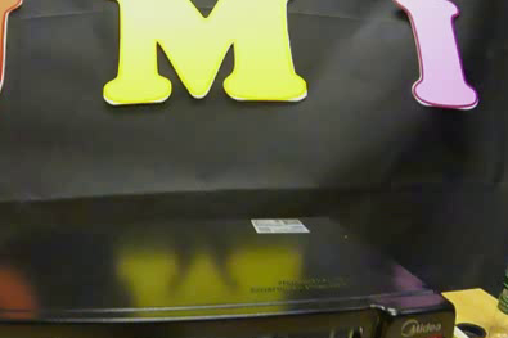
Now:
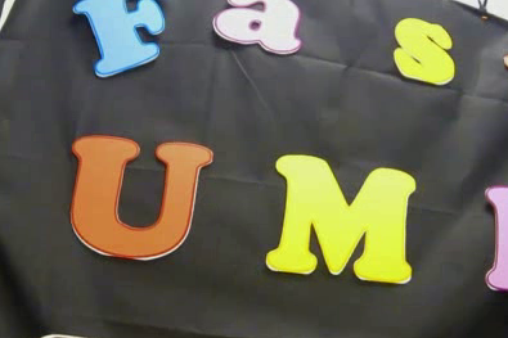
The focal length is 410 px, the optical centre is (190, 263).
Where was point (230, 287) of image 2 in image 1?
[67, 136]
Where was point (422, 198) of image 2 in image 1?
[306, 4]
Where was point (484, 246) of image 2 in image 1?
[401, 55]
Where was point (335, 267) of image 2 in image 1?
[197, 89]
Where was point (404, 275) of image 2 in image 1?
[296, 91]
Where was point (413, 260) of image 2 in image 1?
[305, 72]
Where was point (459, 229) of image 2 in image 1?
[364, 36]
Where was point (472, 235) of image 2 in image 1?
[383, 43]
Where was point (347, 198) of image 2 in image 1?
[202, 10]
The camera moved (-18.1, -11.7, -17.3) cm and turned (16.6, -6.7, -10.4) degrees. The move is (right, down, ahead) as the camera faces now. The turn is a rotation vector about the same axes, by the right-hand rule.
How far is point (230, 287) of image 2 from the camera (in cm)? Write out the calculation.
Match in image 1: (67, 136)
Lens distortion: too large to triangulate
Depth ≈ 81.7 cm
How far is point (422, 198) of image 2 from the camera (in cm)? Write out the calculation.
Match in image 1: (306, 4)
Lens distortion: too large to triangulate
Depth ≈ 80.0 cm
